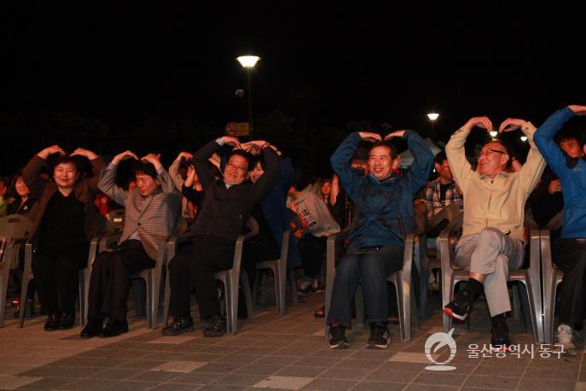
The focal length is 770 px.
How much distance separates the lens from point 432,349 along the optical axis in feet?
17.8

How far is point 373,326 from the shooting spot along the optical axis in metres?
5.70

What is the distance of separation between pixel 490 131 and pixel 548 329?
1.71 m

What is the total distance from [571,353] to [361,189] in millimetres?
2160

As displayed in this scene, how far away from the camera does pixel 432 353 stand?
17.4 feet

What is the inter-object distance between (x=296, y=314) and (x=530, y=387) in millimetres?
3468

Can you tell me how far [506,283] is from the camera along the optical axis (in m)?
5.54

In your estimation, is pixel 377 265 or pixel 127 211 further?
pixel 127 211

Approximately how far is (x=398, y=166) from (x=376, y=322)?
5.23 ft

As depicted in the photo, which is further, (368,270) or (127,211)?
(127,211)

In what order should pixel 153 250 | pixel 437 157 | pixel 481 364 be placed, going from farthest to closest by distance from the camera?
pixel 437 157
pixel 153 250
pixel 481 364

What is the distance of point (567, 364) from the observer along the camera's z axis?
4793 millimetres

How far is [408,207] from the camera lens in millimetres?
6250

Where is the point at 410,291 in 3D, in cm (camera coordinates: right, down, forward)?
(92, 75, 600)

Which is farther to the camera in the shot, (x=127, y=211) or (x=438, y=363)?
(x=127, y=211)

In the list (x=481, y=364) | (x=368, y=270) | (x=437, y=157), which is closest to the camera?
(x=481, y=364)

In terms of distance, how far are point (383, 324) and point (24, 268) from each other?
12.1ft

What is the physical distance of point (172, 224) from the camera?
7.45 m

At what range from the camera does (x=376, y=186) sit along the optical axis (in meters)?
6.34

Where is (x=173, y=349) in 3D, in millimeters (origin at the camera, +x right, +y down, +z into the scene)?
(-908, 1171, 5828)

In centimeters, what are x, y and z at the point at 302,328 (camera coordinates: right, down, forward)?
(8, 115, 664)

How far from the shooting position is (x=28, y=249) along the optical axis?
7.36 meters

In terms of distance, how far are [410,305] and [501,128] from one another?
5.40ft
